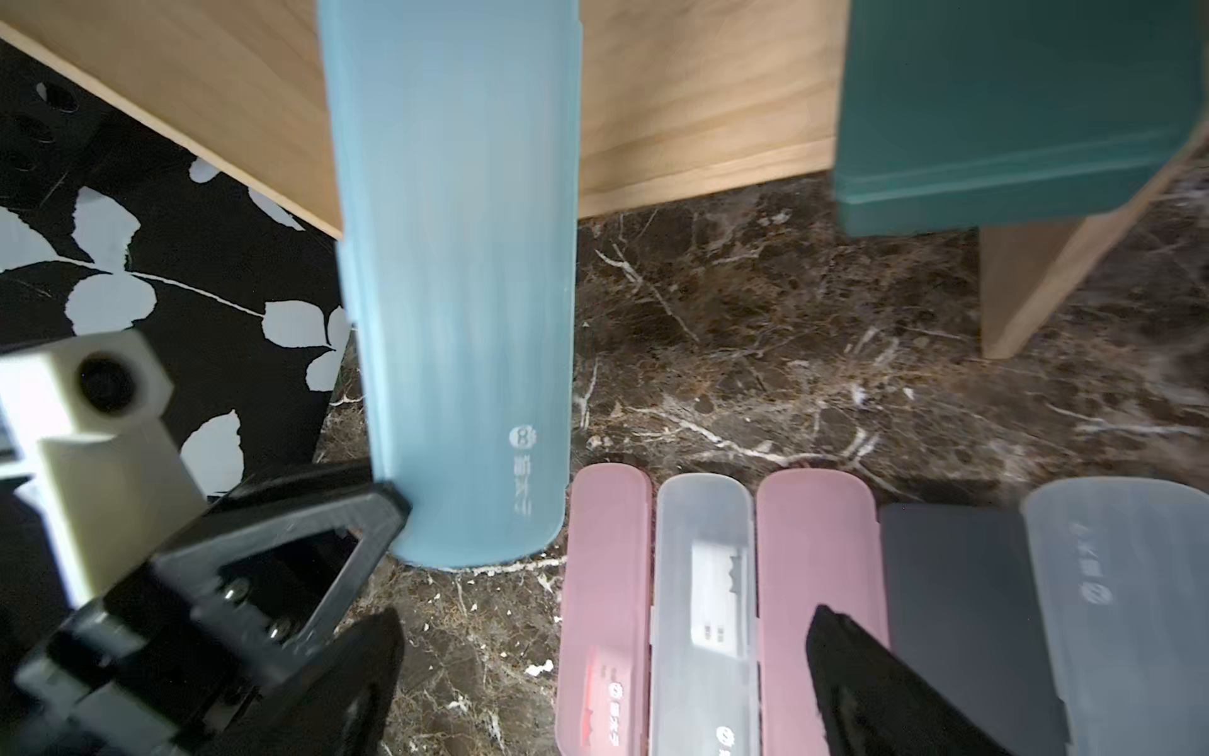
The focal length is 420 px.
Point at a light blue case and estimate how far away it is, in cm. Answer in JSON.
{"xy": [455, 77], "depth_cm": 12.5}
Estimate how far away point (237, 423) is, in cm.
59.5
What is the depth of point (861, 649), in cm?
7.8
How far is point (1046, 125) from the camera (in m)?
0.098
